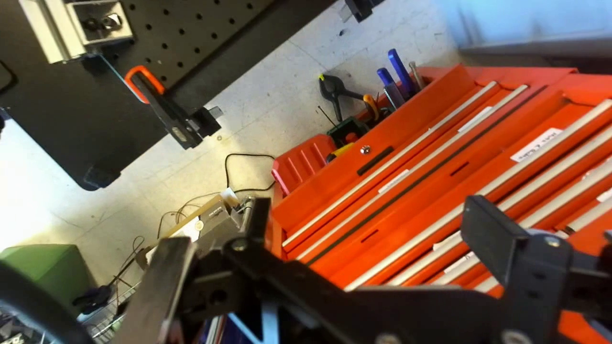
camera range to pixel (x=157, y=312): 0.08 m
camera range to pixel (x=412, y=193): 0.58 m
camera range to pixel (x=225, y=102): 1.23 m
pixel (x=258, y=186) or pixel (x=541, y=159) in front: Pixel (x=541, y=159)
